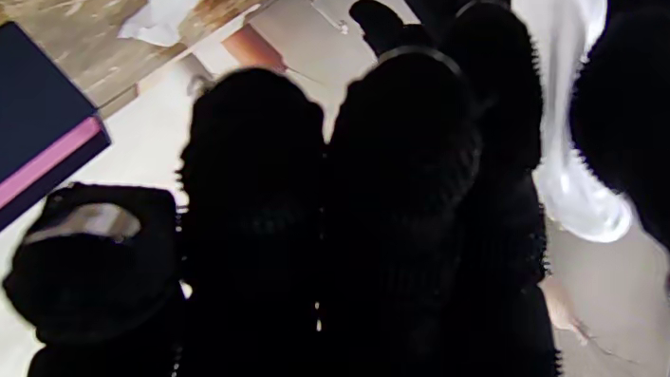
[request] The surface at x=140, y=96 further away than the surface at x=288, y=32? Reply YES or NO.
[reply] NO
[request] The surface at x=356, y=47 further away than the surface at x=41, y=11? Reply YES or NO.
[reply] YES
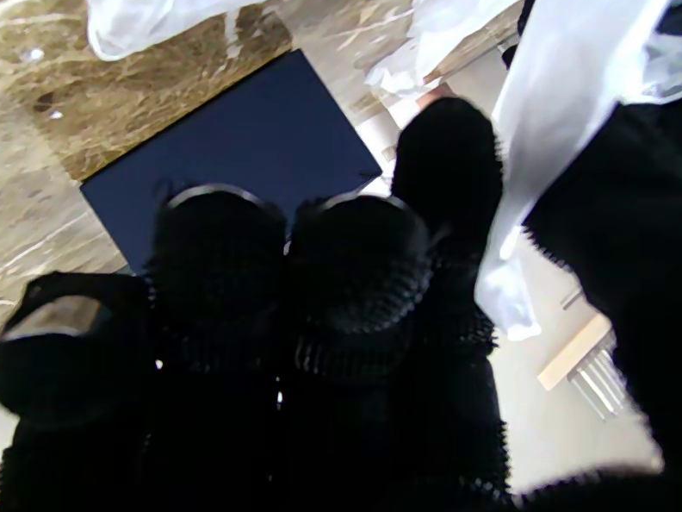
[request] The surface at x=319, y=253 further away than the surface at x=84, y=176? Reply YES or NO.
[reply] NO
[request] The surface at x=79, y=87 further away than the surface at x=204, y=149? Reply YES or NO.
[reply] NO
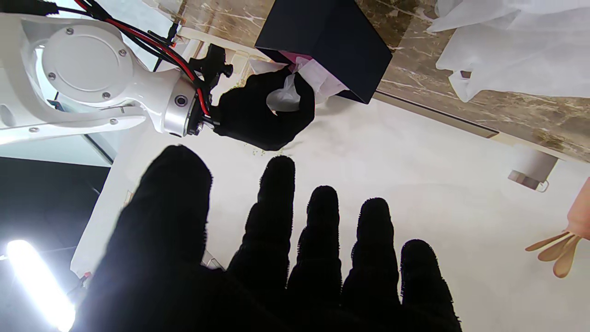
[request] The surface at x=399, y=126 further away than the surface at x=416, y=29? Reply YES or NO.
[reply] YES
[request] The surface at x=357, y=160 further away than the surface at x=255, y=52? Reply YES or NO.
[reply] NO
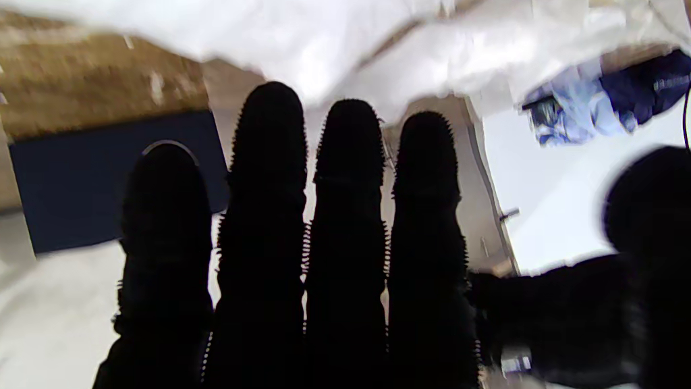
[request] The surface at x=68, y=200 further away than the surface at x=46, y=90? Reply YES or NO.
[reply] YES
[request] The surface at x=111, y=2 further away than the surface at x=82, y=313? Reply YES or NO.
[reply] NO
